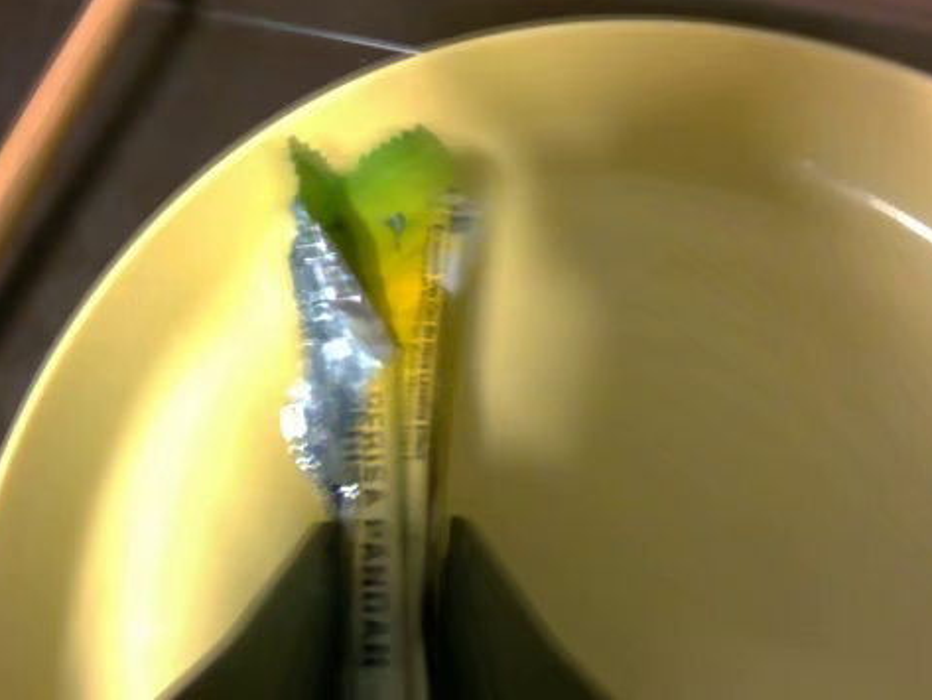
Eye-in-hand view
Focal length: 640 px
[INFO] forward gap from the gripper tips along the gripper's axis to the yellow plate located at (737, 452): 14 mm
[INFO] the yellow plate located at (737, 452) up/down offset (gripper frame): 13 mm up
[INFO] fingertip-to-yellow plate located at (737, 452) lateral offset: 57 mm right
